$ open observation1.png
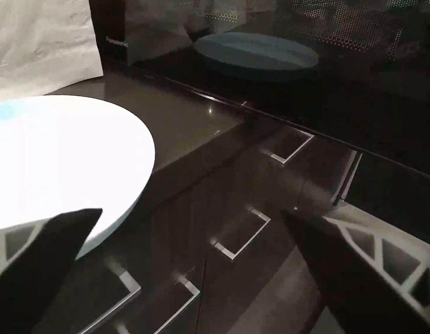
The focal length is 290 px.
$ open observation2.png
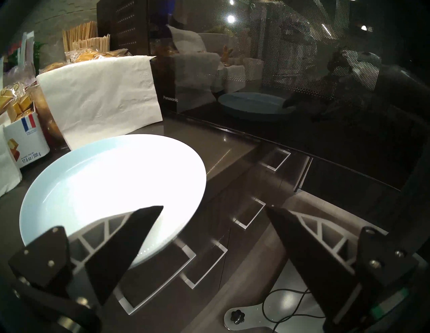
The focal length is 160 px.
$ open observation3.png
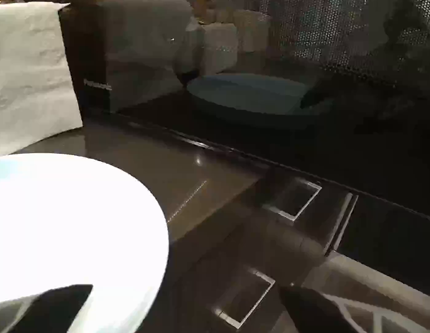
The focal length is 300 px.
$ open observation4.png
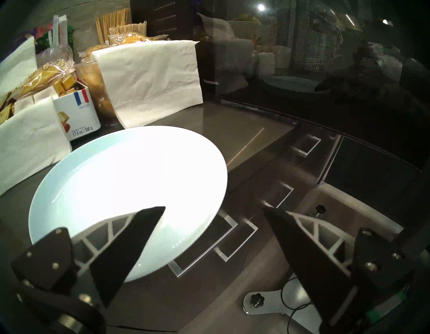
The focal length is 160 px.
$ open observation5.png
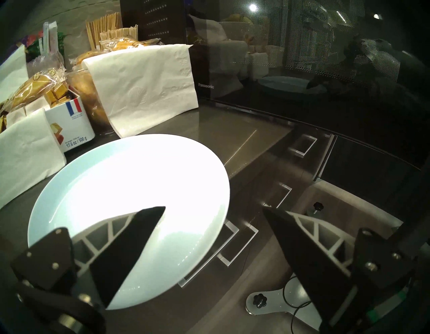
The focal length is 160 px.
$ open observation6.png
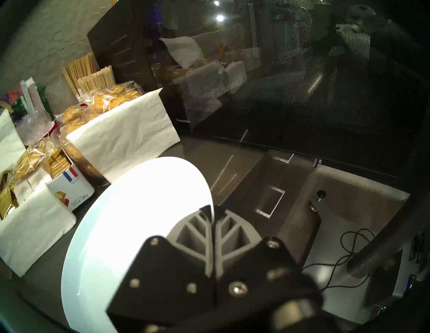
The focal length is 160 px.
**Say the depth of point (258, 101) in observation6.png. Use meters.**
0.237 m

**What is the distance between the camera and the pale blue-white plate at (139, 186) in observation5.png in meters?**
0.174 m

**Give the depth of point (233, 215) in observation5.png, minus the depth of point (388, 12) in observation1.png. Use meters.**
0.072 m

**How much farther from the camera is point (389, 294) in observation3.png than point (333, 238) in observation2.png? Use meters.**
1.158 m

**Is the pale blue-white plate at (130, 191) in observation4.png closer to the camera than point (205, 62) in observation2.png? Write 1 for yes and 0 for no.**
1

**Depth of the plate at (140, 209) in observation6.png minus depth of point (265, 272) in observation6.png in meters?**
0.125 m

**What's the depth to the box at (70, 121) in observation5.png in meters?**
0.190 m

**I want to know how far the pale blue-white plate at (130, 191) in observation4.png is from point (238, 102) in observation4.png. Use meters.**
0.248 m

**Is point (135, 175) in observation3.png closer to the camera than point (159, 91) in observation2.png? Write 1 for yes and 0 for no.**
1

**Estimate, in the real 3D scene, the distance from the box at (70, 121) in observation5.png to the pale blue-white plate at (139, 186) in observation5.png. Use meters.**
0.141 m

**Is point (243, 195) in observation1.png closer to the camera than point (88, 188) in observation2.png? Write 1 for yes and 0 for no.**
0

